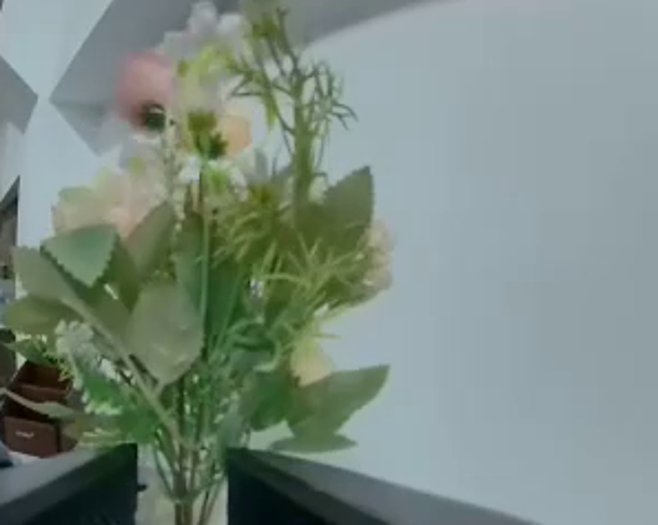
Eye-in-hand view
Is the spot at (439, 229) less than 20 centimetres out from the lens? No
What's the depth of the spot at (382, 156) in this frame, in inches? 13.6 inches
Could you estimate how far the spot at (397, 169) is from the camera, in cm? 33.7 centimetres
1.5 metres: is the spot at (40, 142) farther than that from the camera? No
